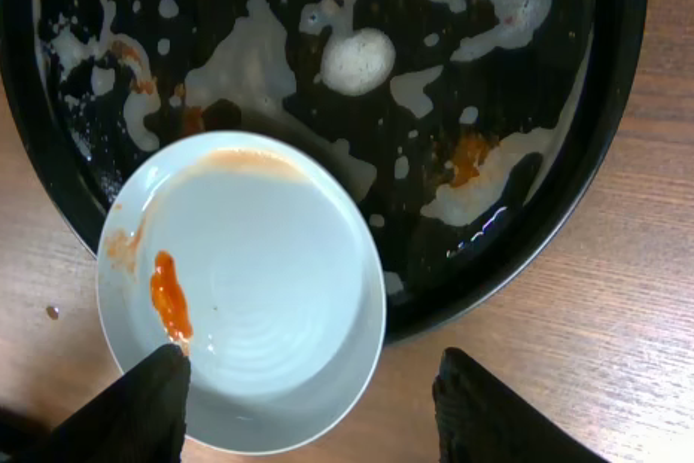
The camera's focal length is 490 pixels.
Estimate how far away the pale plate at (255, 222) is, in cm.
28.8
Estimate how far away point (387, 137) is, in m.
0.259
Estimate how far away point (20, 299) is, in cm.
40.3
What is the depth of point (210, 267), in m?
0.302
